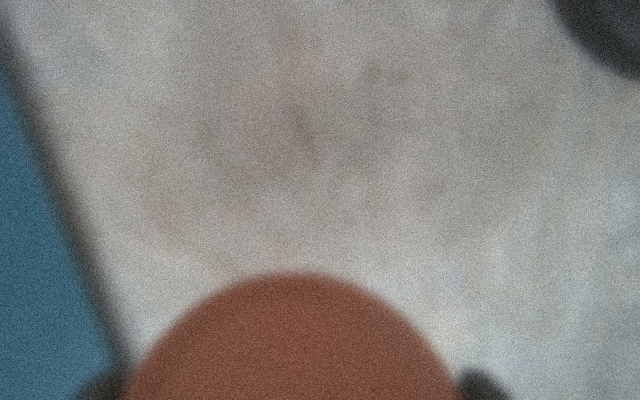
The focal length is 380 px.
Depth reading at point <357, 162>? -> 0.181 m.
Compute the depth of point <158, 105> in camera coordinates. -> 0.179 m.
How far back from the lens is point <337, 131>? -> 0.180 m.
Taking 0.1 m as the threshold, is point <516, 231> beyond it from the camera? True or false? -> True.
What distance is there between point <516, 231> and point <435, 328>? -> 0.056 m.
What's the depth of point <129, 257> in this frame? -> 0.185 m.
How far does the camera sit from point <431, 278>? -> 0.185 m.
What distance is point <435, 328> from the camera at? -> 0.187 m.
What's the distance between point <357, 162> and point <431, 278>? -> 0.062 m.
